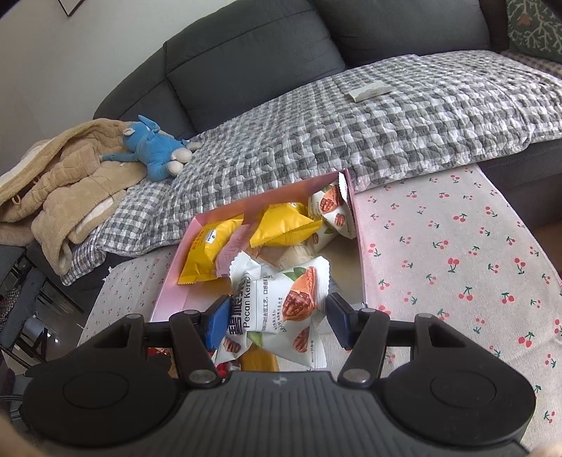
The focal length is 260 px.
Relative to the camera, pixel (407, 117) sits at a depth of 31.4 cm.
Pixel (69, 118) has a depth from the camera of 105.5 cm.
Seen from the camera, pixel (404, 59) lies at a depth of 54.9 cm.
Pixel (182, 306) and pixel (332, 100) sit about 46.8 cm from each other.
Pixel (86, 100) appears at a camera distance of 99.1 cm.
